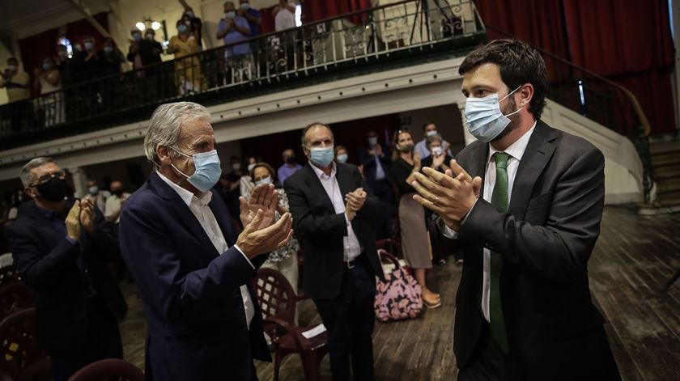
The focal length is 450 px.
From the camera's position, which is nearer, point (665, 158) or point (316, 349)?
point (316, 349)

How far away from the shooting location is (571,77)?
8.54m

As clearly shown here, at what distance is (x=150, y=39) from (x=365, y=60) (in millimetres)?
4825

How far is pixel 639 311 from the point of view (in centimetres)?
349

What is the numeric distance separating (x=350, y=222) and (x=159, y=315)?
1.35 meters

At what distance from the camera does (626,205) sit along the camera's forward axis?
721 centimetres

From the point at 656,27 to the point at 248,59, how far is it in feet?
24.2

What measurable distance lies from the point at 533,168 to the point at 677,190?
7.03 m

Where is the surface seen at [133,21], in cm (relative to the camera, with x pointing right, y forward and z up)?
(-543, 1174, 446)

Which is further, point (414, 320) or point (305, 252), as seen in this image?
point (414, 320)

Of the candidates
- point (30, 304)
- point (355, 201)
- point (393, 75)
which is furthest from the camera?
point (393, 75)

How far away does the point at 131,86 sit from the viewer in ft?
27.5

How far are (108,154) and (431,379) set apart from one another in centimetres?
799

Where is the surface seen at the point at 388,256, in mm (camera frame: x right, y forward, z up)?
(430, 3982, -593)

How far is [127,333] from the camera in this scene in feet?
15.8

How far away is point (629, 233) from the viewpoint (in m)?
5.66

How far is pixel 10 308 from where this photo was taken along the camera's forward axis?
3309 millimetres

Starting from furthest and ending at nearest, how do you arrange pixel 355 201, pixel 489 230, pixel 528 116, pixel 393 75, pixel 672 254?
pixel 393 75
pixel 672 254
pixel 355 201
pixel 528 116
pixel 489 230

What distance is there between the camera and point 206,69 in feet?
25.7

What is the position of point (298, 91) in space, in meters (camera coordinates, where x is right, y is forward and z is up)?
(-0.65, 6.89, 1.53)

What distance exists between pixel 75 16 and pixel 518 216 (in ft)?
46.8

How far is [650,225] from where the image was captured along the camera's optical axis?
232 inches
